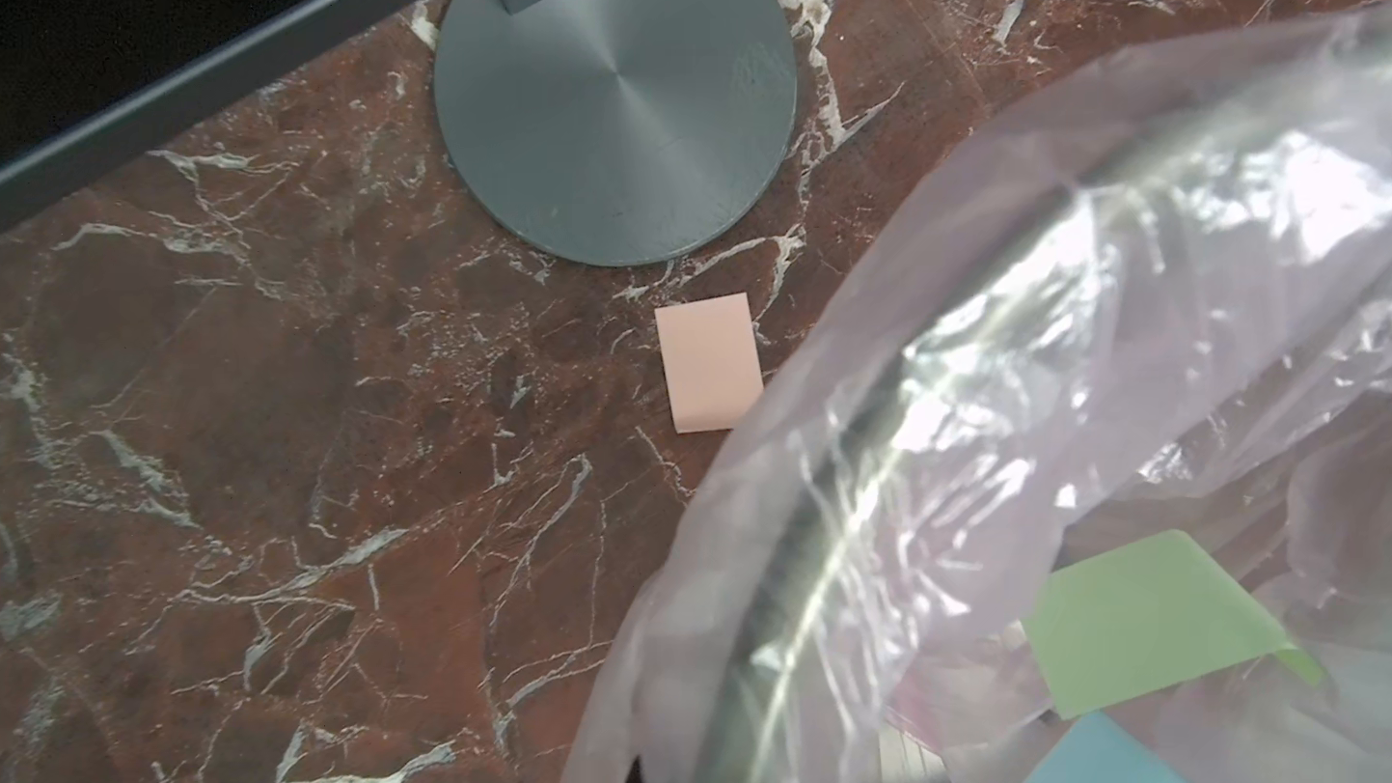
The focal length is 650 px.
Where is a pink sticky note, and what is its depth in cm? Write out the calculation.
Location: (705, 333)
Edges: (666, 372), (756, 357)
Size in pixels = √((756 - 666)² + (372 - 357)²) = 91 px
True size ≈ 5.0 cm
Depth = focal length × true size / size in pixels = 650 × 5.0 / 91 = 35.7 cm
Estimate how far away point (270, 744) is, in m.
0.32
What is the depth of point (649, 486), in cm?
34.2
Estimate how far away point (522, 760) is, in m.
0.32
